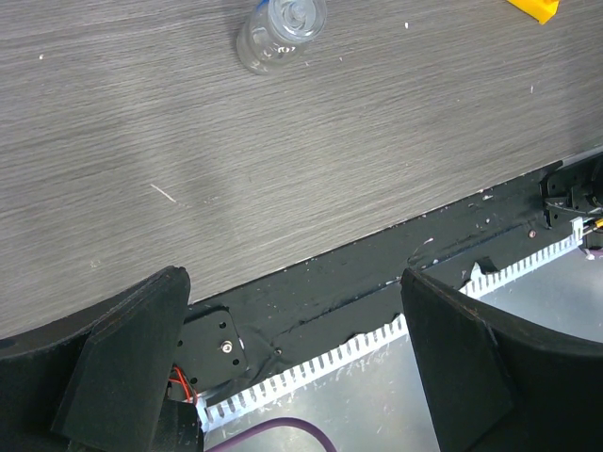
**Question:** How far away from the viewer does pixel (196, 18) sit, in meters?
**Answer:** 0.291

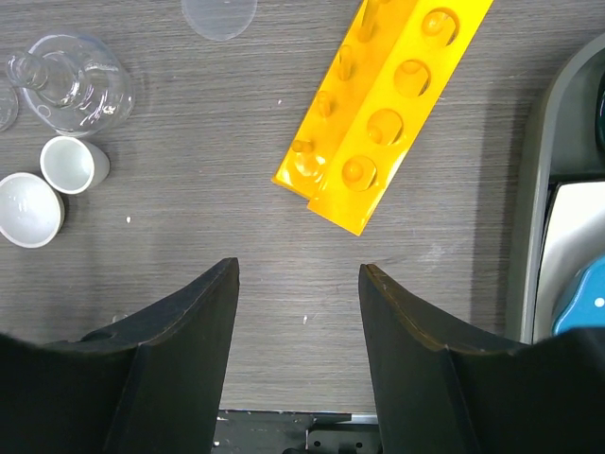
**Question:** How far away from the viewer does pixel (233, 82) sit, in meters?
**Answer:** 0.311

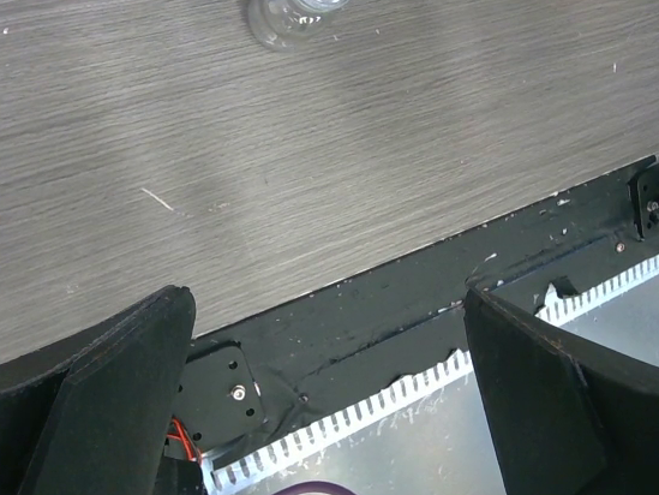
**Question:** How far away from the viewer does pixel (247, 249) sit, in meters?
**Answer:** 0.339

